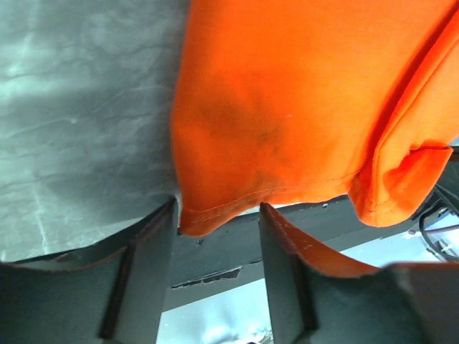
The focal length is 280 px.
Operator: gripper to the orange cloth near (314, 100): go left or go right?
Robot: right
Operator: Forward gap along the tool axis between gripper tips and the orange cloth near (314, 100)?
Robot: 25 millimetres
